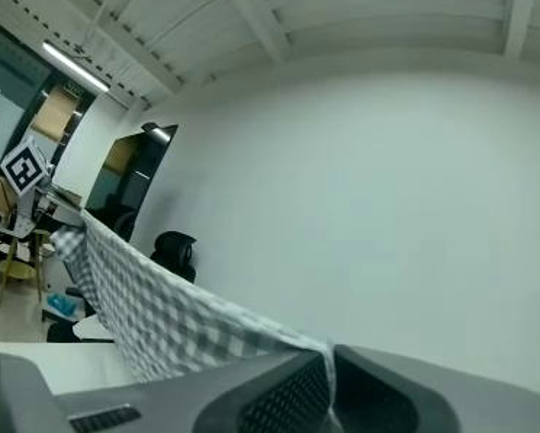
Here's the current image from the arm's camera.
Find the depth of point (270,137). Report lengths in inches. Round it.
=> Roughly 53 in
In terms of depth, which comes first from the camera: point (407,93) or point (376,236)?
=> Point (376,236)
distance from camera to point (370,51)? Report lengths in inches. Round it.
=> Roughly 47 in
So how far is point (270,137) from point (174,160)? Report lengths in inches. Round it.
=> Roughly 41 in
